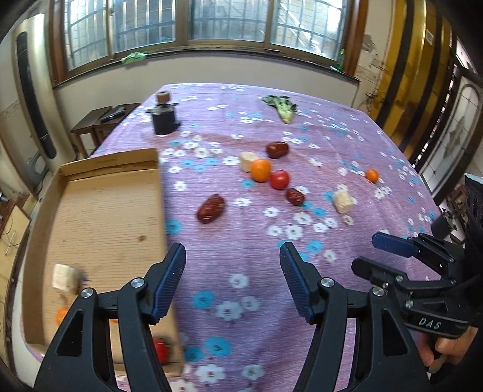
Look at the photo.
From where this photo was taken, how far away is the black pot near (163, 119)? ~35.3 cm.
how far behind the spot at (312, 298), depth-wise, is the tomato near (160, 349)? ~4.9 cm.
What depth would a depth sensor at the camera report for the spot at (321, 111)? ~55.4 cm.
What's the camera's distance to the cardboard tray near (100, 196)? ~24.2 cm.
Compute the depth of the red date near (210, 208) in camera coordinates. ~23.2 cm.
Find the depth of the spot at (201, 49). ~97.5 cm.
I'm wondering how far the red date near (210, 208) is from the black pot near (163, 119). ~24.8 cm.
